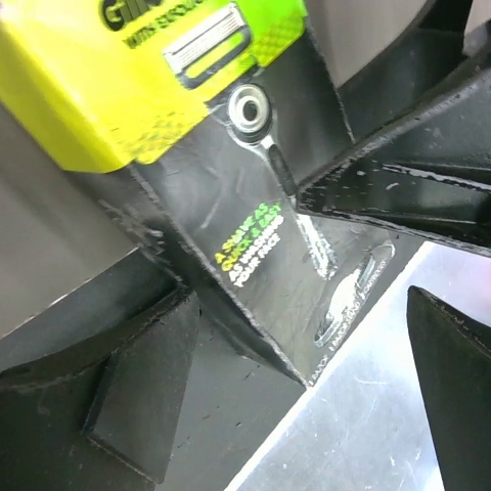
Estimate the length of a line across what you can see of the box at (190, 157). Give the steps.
Real span: about 10.4 cm
Edges: (120, 226), (311, 39)
Span in the image = sqrt((311 - 120)^2 + (226 - 39)^2) = 267 px
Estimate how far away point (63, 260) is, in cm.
15.5
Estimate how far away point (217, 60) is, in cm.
12.8
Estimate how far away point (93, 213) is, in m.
0.160
